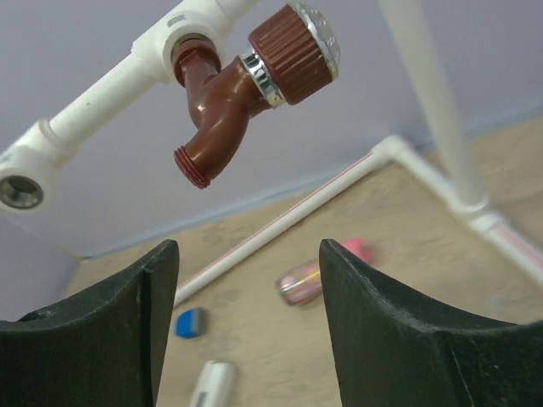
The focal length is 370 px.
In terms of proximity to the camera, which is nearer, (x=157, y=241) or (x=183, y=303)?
(x=183, y=303)

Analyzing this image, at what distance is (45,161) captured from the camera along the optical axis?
254 mm

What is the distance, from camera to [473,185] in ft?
1.32

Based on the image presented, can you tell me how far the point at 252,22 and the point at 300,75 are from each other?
393 millimetres

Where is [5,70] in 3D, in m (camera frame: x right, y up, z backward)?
(-0.432, 0.216, -0.574)

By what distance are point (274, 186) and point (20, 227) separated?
0.70m

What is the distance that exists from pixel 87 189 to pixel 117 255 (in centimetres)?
20.3

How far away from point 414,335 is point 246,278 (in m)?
0.56

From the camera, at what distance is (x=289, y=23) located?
0.483ft

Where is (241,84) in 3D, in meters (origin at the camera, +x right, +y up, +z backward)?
(-0.013, 0.051, -0.157)

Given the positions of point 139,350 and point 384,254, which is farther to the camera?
point 384,254

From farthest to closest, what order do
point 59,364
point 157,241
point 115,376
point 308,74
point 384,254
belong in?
1. point 157,241
2. point 384,254
3. point 308,74
4. point 115,376
5. point 59,364

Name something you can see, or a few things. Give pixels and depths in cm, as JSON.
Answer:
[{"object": "brown faucet", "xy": [238, 85], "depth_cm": 15.7}, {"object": "pipe", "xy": [98, 89], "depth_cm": 24.6}]

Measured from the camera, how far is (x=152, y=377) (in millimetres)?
107

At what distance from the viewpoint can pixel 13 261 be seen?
883mm

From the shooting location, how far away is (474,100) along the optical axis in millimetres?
544

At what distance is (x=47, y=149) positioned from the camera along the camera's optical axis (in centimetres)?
25.4

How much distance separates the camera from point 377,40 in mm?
496
